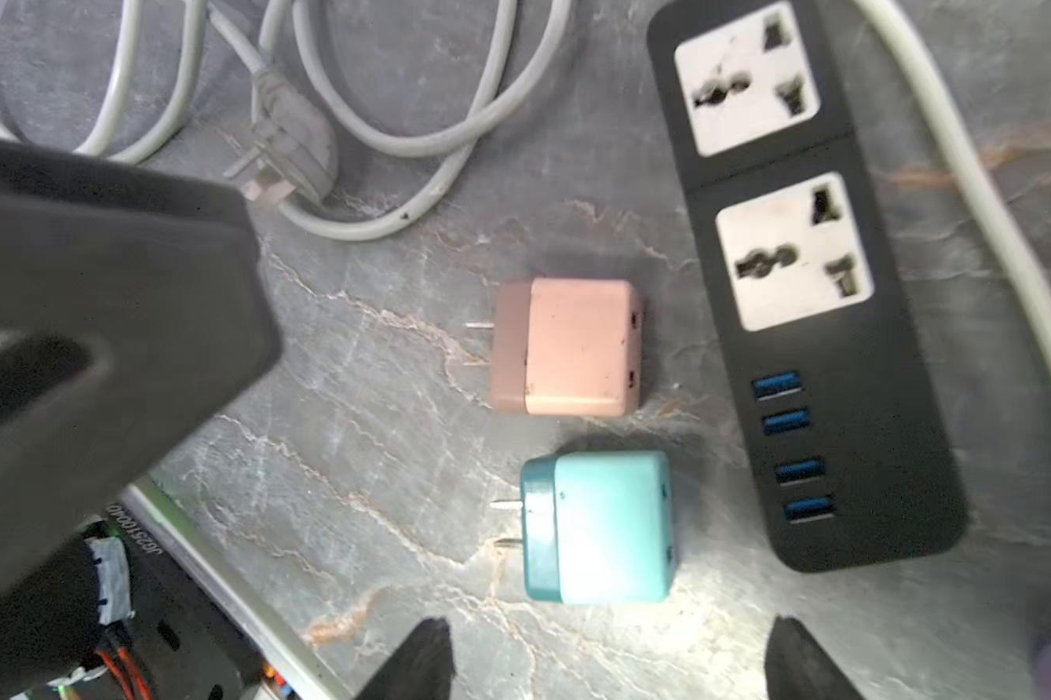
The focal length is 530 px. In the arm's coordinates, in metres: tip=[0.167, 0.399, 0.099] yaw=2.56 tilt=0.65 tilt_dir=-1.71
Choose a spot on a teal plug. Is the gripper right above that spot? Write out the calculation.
Teal plug: at (596, 499)
Going straight down, the gripper lands at: (667, 554)
Gap right in the image ≈ -0.021 m
Gap up in the image ≈ 0.014 m
Image right, in the arm's axes = (cos(yaw), sin(yaw)) = (cos(2.56), sin(2.56)) = (-0.836, 0.549)
Image up, in the arm's axes = (-sin(yaw), cos(yaw)) = (-0.549, -0.836)
Move = gap right × image right + gap up × image up = -0.021 × (-0.836, 0.549) + 0.014 × (-0.549, -0.836) = (0.010, -0.023) m
New position = tip + move = (0.167, 0.399) + (0.010, -0.023) = (0.177, 0.376) m
Distance to move = √(0.010² + (-0.023)²) = 0.025 m
Lined up (within 0.02 m)? 0.025 ≥ 0.02, so no
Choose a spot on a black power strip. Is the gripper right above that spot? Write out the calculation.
Black power strip: at (852, 467)
Going straight down, the gripper lands at: (667, 554)
Gap right in the image ≈ 0.049 m
Gap up in the image ≈ 0.025 m
Image right, in the arm's axes = (cos(yaw), sin(yaw)) = (cos(2.56), sin(2.56)) = (-0.836, 0.549)
Image up, in the arm's axes = (-sin(yaw), cos(yaw)) = (-0.549, -0.836)
Move = gap right × image right + gap up × image up = 0.049 × (-0.836, 0.549) + 0.025 × (-0.549, -0.836) = (-0.055, 0.006) m
New position = tip + move = (0.167, 0.399) + (-0.055, 0.006) = (0.112, 0.405) m
Distance to move = √((-0.055)² + 0.006²) = 0.055 m
Lined up (within 0.02 m)? 0.055 ≥ 0.02, so no
